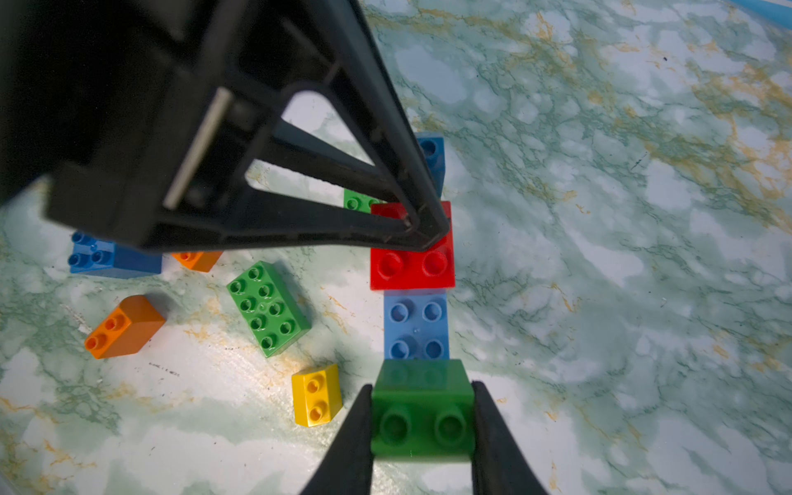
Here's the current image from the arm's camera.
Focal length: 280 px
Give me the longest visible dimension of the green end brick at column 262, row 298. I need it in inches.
About 2.4 inches
